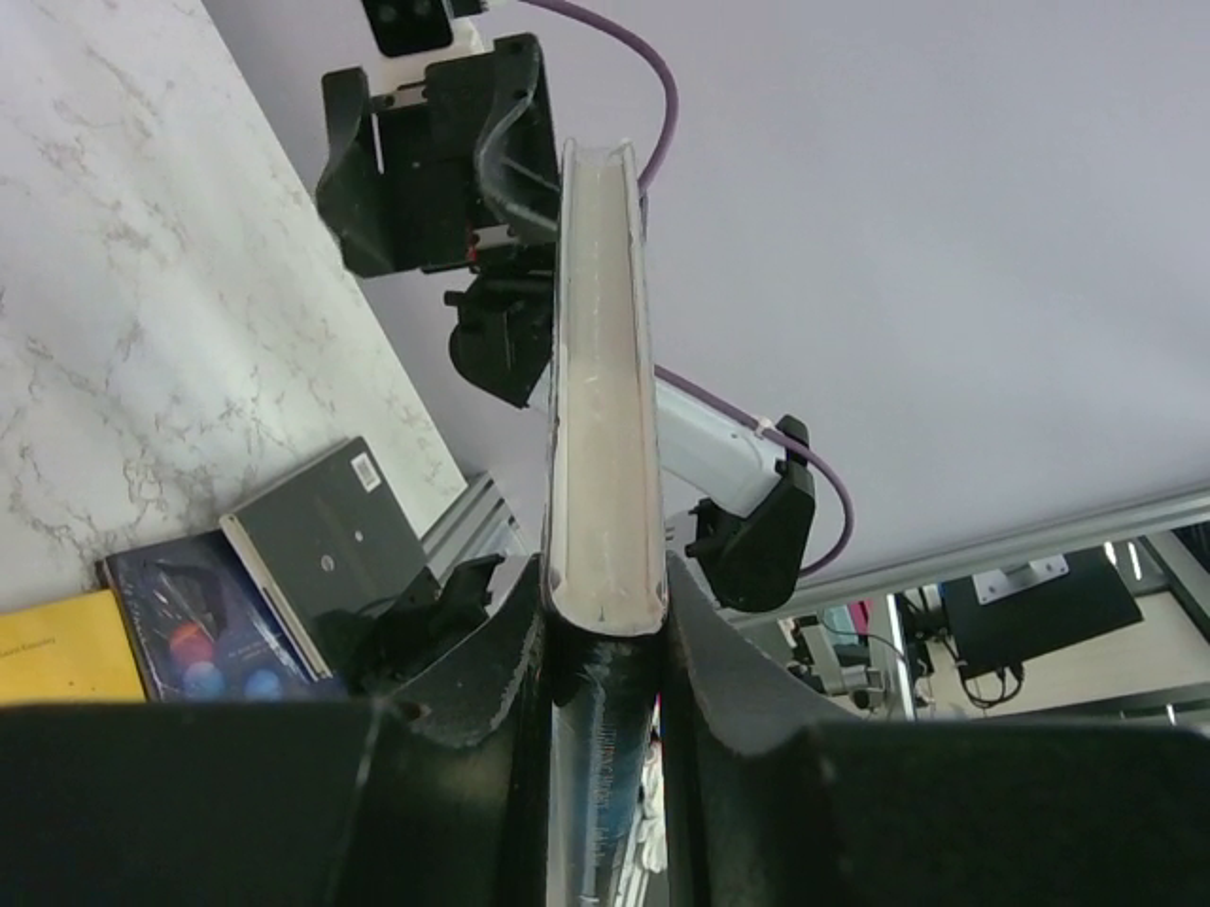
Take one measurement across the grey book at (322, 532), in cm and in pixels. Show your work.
Physical span ≈ 14.6 cm
Opposite edges: (287, 476), (373, 616)
Apparent span = √((373 - 287)² + (616 - 476)²) = 164 px
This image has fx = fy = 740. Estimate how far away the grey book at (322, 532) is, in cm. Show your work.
Depth = focal length · physical span / apparent span = 740 · 14.6 / 164 = 65.9 cm
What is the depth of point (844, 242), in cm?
77.1
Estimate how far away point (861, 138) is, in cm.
72.7
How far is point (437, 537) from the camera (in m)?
0.85
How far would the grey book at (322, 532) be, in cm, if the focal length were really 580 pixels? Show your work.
Depth = focal length · physical span / apparent span = 580 · 14.6 / 164 = 51.6 cm
